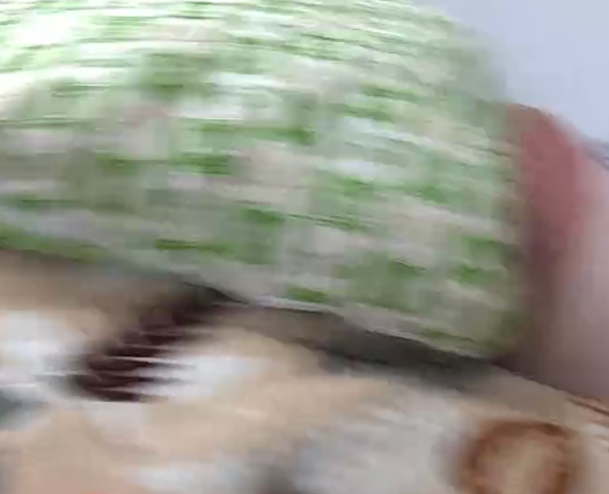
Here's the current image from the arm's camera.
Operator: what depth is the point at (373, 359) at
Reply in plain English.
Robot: From the lens, the point at (373, 359) is about 389 mm away.
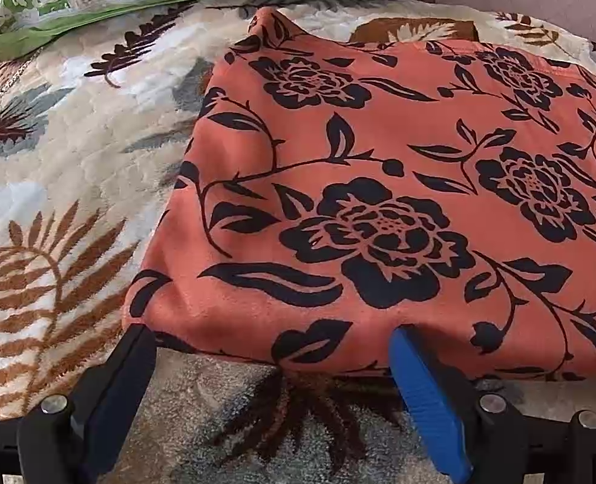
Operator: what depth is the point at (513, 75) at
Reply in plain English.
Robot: From the lens, the point at (513, 75) is about 233 mm away.
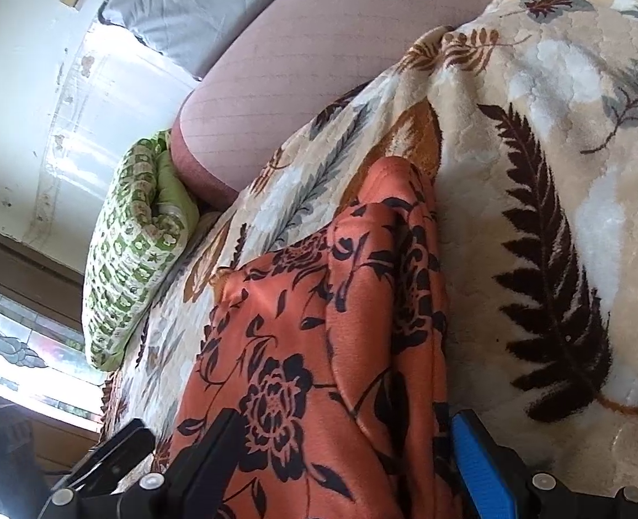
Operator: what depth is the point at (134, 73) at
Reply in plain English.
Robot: From the lens, the point at (134, 73) is about 1442 mm away.
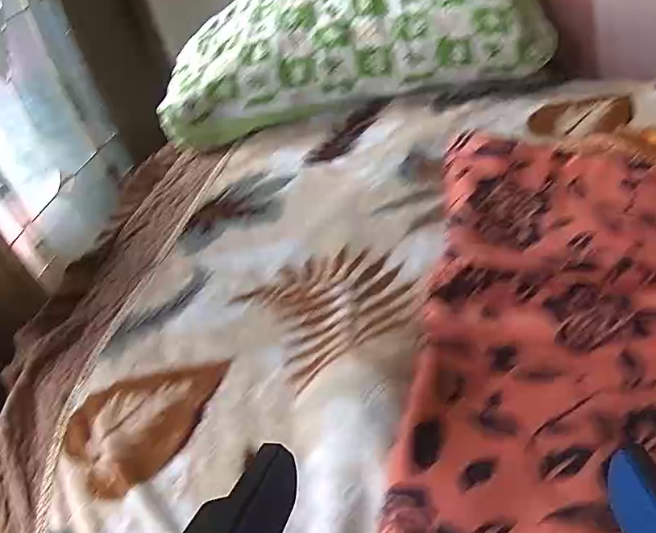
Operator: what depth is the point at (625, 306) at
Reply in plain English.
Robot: From the lens, the point at (625, 306) is about 281 mm away.
